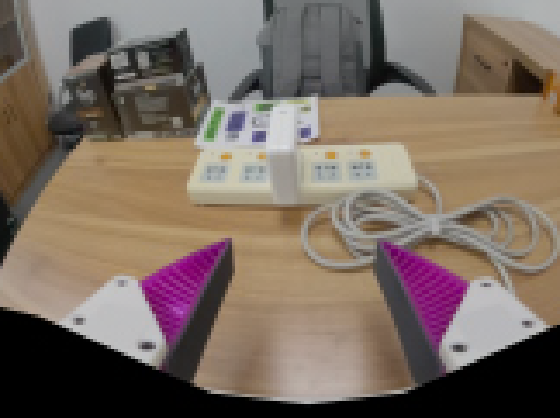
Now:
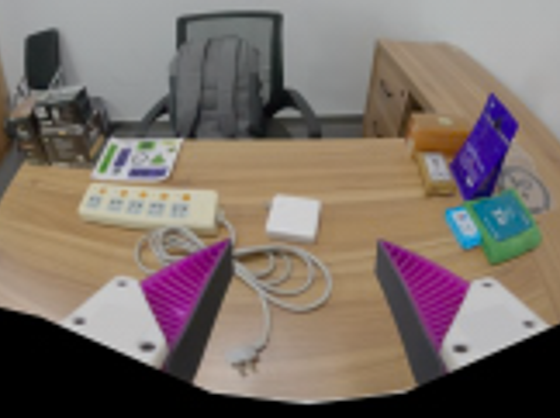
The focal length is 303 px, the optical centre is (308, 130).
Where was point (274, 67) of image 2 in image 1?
[374, 39]
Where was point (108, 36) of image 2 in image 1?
[168, 22]
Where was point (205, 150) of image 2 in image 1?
[351, 107]
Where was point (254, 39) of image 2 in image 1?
[352, 8]
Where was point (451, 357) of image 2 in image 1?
on the gripper
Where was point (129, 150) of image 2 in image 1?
[244, 112]
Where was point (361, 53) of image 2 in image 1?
[439, 34]
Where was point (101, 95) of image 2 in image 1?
hidden
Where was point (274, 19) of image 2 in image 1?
out of view
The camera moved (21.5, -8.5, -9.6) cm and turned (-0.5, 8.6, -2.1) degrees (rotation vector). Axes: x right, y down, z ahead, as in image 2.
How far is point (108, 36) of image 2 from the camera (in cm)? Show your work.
In image 1: (168, 22)
Lens distortion: too large to triangulate
Depth ≈ 142.7 cm
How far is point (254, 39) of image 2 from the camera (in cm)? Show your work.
In image 1: (352, 8)
Lens distortion: too large to triangulate
Depth ≈ 108.7 cm
